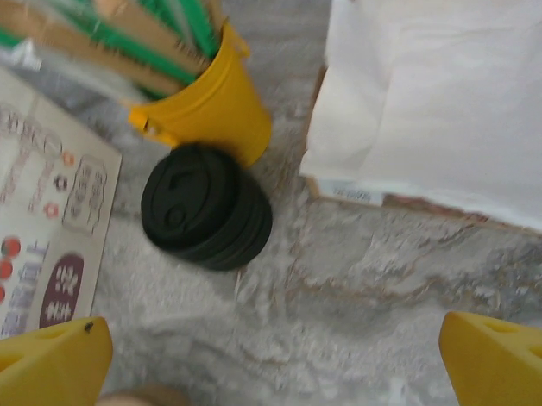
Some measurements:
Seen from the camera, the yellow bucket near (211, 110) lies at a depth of 0.242 meters.
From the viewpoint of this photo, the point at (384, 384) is 0.229 meters away.
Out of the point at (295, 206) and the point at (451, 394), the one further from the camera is the point at (295, 206).
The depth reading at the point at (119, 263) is 0.321 meters.
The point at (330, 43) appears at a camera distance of 0.261 meters.
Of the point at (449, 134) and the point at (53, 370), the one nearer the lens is the point at (53, 370).
